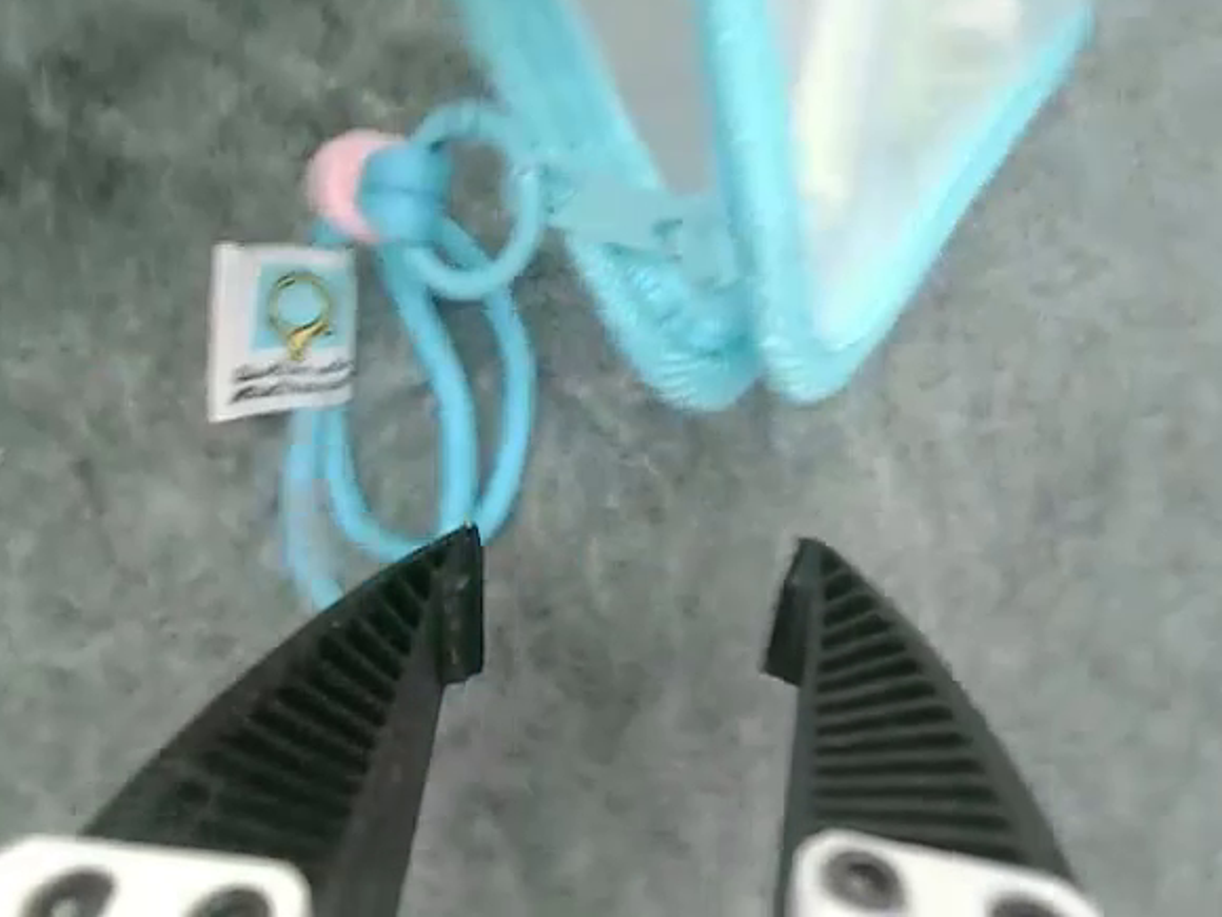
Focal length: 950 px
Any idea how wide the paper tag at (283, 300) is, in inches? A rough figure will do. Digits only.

1

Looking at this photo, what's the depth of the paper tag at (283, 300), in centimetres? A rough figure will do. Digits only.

18

